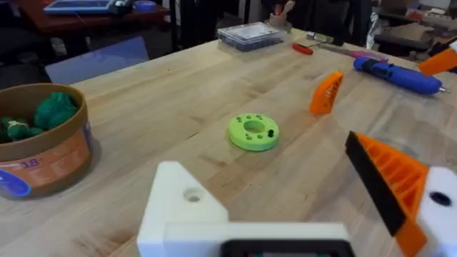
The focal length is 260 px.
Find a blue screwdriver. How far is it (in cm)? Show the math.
Position in the image: (396, 73)
Opposite edges: (393, 84), (400, 66)
Apparent span = sqrt((400 - 393)**2 + (84 - 66)**2) = 19 px
True span ~ 4.8 cm
Distance from the camera = focal length * true span / apparent span = 260 * 4.8 / 19 = 65.7 cm
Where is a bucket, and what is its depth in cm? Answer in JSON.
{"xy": [49, 160], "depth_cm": 30.8}
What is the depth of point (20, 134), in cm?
29.2
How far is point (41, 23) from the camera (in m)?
1.220
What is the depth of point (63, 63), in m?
1.342
